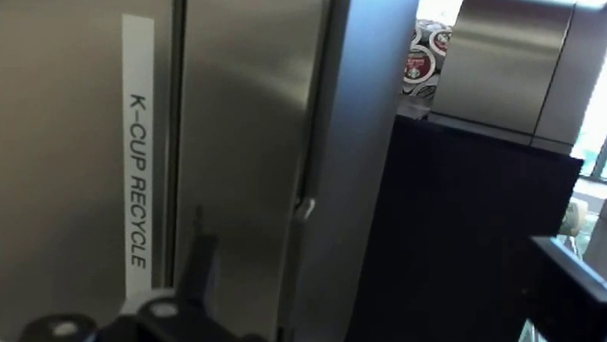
Find the distance between the surface at [301, 177] and the camera. Roughly is fine. Reply in plain English.
About 7 inches from the camera.
How far from the camera would you say the surface at [211, 206] is? Roughly is fine. Reply in plain English.
Looks like 7 inches.
Can you estimate how far the surface at [75, 104] is from the surface at [428, 263]? Roughly is fine. Reply in plain English.
Around 14 inches, point to point.
